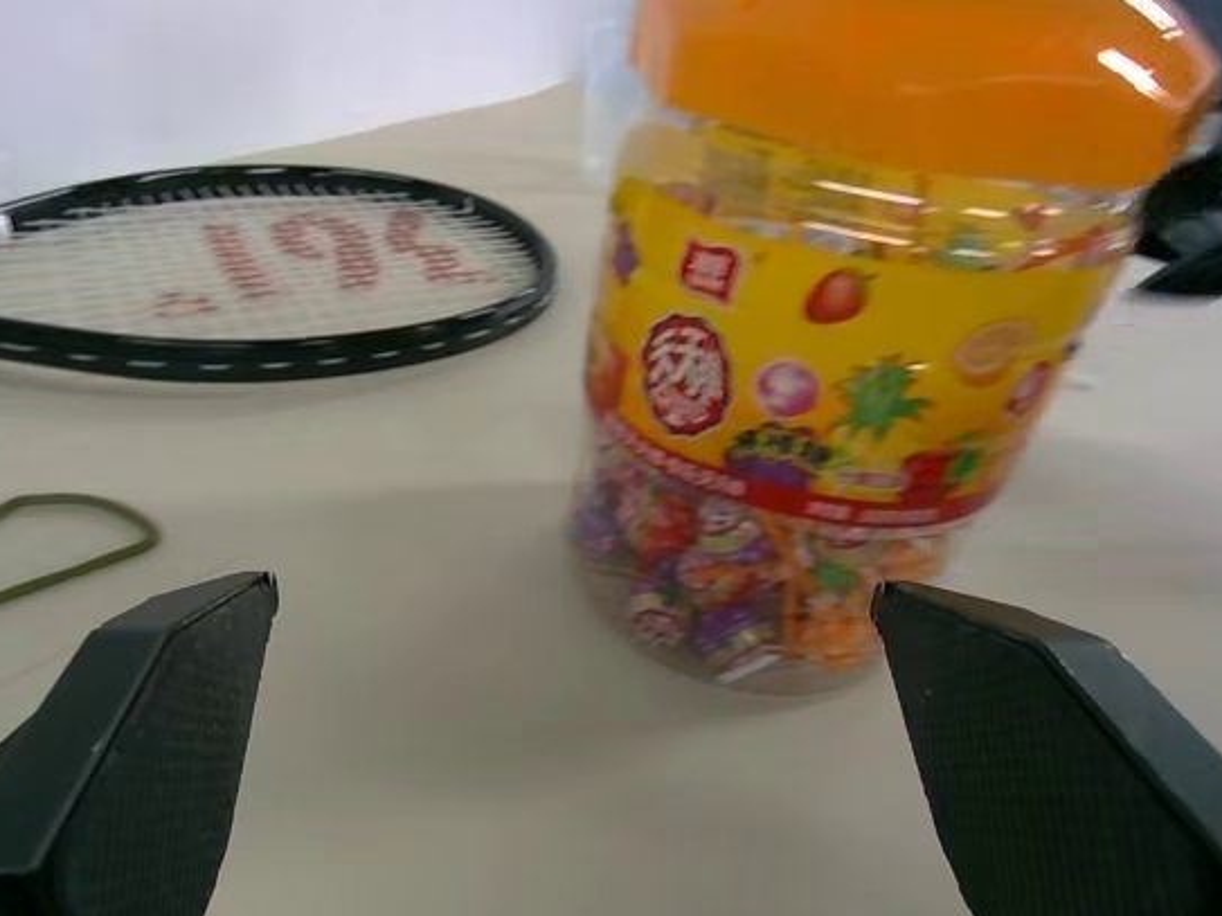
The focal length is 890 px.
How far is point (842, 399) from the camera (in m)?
0.201
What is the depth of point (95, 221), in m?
0.508
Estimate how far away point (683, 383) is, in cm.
21.7
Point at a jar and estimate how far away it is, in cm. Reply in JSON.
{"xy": [863, 338], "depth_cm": 19.2}
